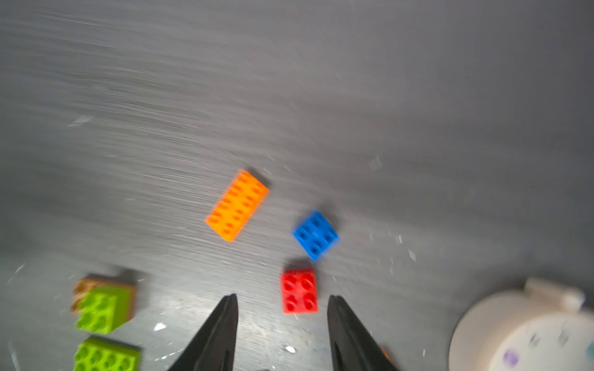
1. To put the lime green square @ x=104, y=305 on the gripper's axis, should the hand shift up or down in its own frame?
down
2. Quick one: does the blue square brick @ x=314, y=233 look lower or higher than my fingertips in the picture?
higher
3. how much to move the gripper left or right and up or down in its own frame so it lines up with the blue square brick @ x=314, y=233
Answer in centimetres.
2.1 cm to the right, 3.0 cm down
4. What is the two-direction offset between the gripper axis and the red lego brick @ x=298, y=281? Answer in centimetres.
0.6 cm to the right, 6.5 cm down
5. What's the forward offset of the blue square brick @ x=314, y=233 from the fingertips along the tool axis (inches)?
3.4 in
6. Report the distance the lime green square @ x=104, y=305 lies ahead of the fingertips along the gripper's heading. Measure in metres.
0.064 m
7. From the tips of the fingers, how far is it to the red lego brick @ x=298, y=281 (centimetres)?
9.4 cm
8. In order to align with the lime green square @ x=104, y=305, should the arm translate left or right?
left
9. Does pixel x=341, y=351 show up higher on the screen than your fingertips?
no
